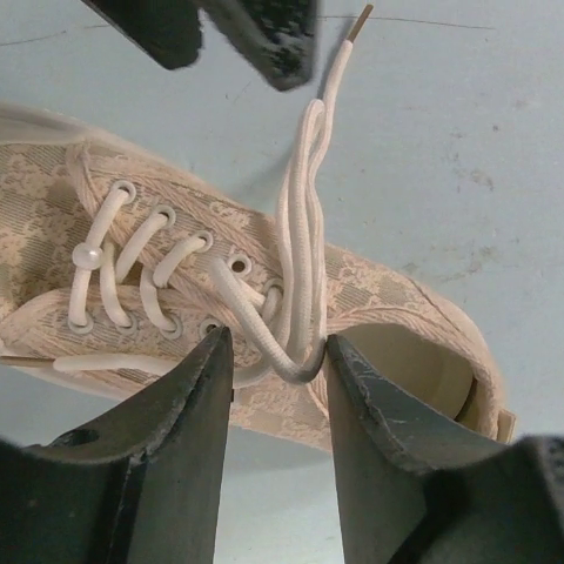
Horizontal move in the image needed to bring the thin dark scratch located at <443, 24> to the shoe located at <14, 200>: left.
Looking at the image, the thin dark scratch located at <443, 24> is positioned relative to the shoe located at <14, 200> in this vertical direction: up.
